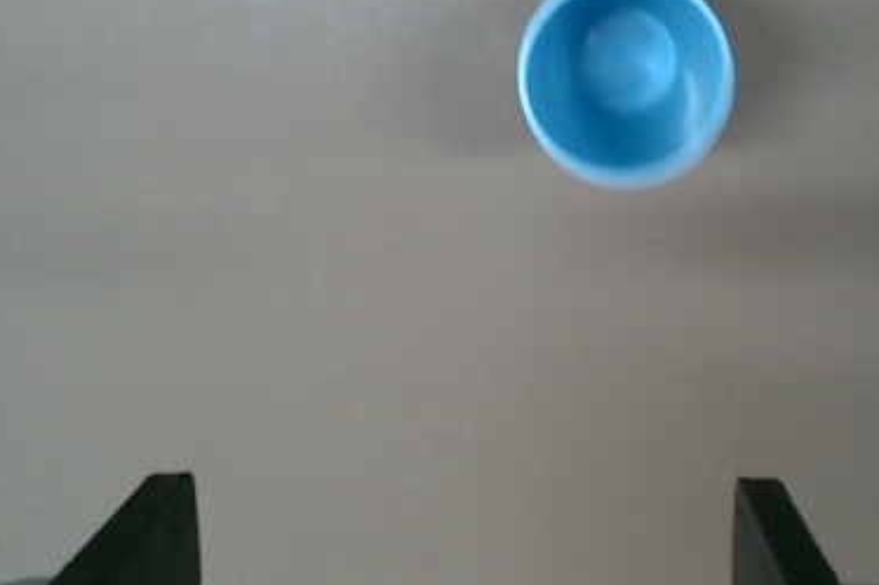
(1) how far is the blue cup off the gripper line vertically in the hand cam
Answer in cm. Use a full sentence.
Solution: The gripper-frame vertical offset from the gripper line to the blue cup comes out to 9.5 cm up.
(2) how far forward must the claw go to be level with the blue cup
Answer in cm. Use a full sentence.
Solution: The fingertips would draw level with the blue cup after a forward move of 26.5 cm.
(3) I'm aiming for the blue cup: left or right from here? Use a full sentence.
Solution: Horizontally, the blue cup is offset from the gripper to the right.
